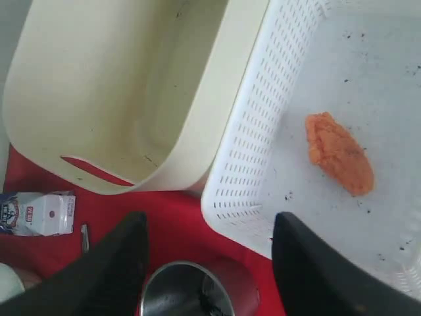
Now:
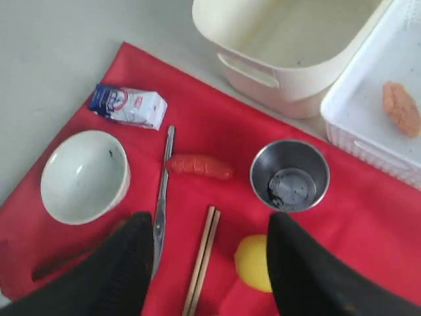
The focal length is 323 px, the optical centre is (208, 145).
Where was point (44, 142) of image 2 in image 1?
out of view
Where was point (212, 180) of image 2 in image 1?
hidden
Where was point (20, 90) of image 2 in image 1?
out of view
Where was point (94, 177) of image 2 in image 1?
hidden
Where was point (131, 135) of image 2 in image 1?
[47, 243]
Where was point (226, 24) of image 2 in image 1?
[89, 94]
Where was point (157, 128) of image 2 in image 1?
[68, 231]
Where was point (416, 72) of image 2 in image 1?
[352, 84]
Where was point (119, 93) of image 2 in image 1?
[10, 206]
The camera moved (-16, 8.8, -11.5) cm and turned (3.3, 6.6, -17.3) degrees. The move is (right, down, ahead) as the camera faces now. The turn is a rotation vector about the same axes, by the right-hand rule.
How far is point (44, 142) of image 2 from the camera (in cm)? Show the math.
Same point in image 1: out of view, so can't triangulate
Estimated depth ≈ 53.7 cm
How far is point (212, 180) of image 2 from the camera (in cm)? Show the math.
Same point in image 1: hidden, so can't triangulate
Estimated depth ≈ 43.0 cm
